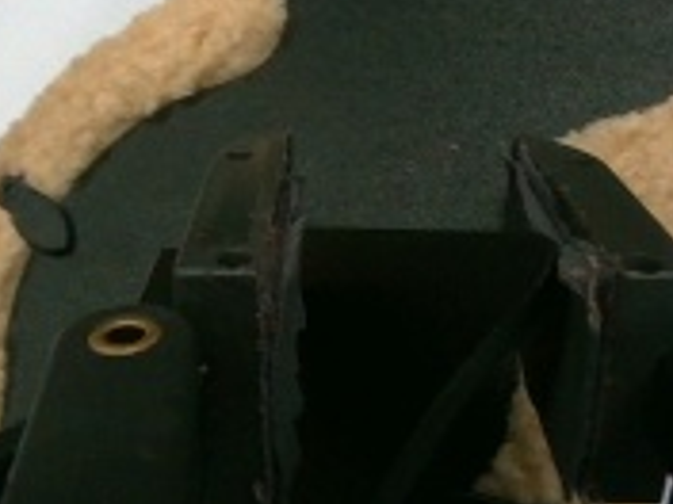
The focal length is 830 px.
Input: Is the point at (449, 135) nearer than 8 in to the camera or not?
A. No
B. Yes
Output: B.
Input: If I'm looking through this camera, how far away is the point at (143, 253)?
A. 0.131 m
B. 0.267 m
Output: A.
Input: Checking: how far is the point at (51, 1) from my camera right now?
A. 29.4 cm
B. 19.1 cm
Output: A.
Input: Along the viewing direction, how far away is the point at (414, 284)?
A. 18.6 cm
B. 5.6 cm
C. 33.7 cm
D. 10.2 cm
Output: D.
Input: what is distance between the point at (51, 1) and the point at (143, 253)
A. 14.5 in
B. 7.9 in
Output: B.
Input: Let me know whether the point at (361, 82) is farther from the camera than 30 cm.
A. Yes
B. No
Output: B.
